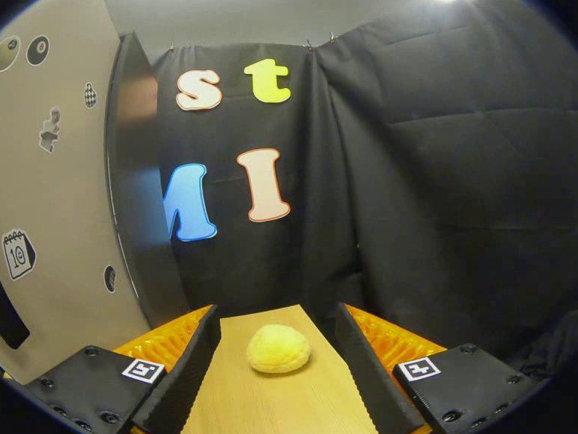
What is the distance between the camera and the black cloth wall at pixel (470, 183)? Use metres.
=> 0.515
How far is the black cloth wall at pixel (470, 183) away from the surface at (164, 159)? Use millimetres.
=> 958
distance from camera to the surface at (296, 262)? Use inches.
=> 34.2
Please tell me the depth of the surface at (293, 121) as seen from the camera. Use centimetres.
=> 82.9
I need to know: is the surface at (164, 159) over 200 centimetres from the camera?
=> No
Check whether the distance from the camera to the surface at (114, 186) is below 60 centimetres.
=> Yes
